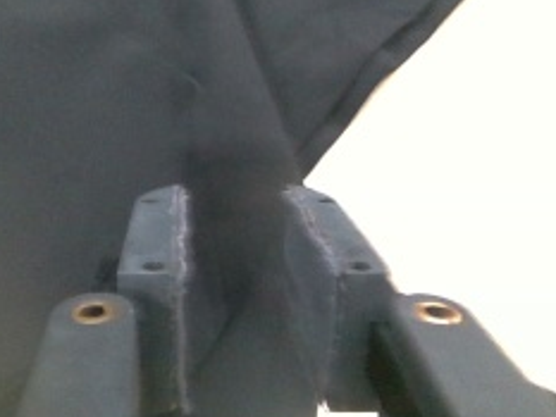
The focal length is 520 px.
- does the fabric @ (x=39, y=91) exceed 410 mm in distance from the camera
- No.
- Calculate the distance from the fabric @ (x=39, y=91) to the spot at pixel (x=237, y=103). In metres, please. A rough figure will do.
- 0.07 m.
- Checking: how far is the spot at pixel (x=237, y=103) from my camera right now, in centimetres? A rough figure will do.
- 17 cm.
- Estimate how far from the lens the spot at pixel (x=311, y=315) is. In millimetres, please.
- 90 mm.
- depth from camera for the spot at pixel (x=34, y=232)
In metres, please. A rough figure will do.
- 0.15 m.
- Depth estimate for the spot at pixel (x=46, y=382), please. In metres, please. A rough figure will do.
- 0.05 m.
